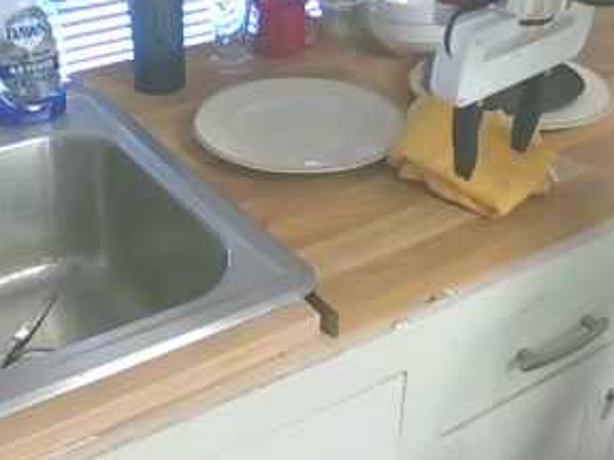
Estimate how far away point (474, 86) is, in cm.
76.2
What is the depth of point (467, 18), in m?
0.74
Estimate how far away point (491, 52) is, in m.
0.76
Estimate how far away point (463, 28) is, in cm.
74.1
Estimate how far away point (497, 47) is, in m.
0.77
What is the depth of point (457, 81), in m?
0.75
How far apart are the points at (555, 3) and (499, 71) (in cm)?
7.7
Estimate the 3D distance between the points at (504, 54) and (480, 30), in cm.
5.1
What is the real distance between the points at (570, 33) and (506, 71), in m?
0.10
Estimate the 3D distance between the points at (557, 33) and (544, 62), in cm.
3.1
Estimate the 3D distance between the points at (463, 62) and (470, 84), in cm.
2.6
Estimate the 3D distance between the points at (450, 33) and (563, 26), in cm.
15.8
